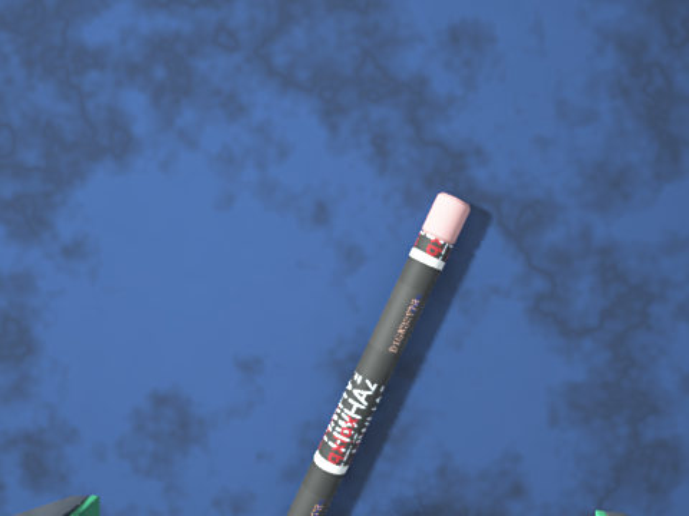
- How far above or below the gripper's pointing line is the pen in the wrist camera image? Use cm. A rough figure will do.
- 2 cm up
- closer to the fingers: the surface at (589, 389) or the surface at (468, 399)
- the surface at (468, 399)
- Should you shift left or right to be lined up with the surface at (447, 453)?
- right
